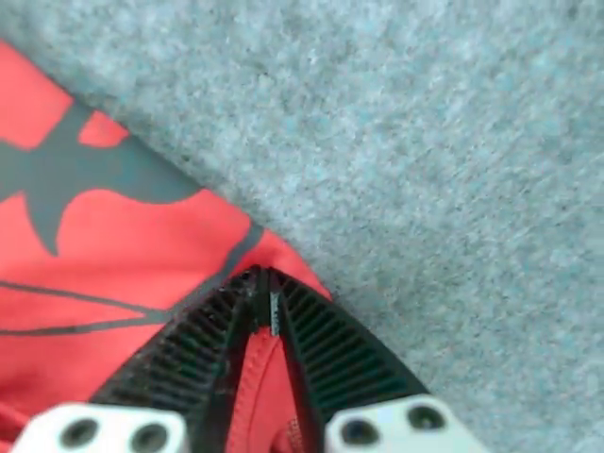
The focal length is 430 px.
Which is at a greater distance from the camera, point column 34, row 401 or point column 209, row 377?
point column 34, row 401

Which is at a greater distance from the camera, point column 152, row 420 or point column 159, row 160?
point column 159, row 160

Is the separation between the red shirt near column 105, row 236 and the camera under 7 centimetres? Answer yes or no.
no

